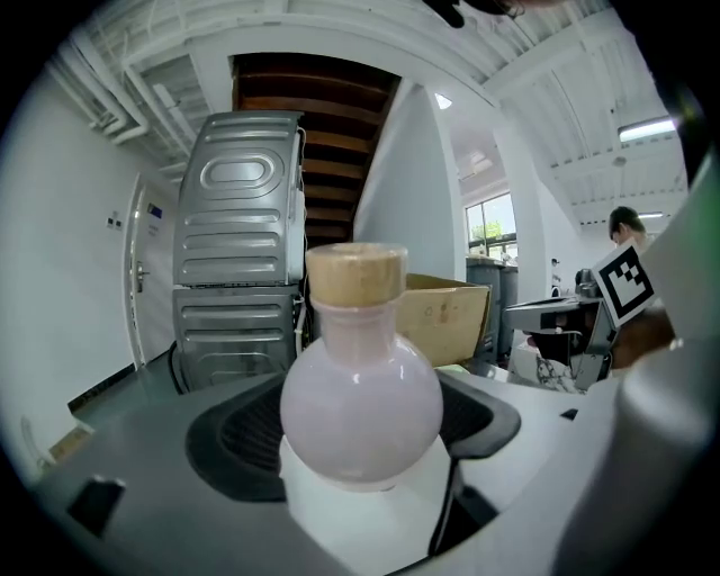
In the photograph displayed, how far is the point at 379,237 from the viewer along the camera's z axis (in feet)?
5.488

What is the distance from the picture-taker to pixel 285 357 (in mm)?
620

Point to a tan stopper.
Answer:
[356, 272]

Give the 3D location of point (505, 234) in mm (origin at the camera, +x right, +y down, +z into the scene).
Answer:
(3811, -1462, 3543)

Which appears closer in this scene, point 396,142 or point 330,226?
point 396,142

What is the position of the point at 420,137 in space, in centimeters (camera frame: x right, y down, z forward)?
(42.6, -108.7, 93.2)

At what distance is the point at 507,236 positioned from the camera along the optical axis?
3.501 meters

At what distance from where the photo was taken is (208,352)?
1.682ft

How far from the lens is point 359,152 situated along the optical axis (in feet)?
4.363

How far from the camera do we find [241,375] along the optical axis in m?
0.560

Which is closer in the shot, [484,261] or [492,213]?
[484,261]

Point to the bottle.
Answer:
(360, 387)

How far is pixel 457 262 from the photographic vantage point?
0.815 meters

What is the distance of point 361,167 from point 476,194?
386.4cm

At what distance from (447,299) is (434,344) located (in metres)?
0.154

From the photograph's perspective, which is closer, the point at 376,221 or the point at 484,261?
the point at 484,261

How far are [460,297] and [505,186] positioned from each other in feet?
14.901

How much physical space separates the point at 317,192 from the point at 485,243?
4641 mm

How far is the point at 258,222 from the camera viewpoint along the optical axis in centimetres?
55.8
